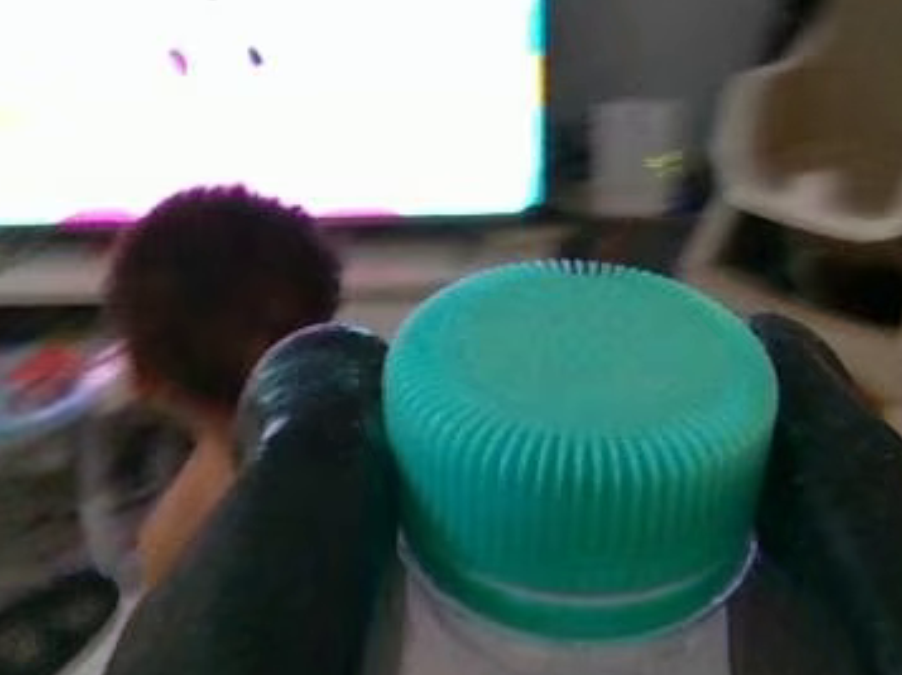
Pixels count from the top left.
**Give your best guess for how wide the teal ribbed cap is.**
Approximately 2.7 cm.

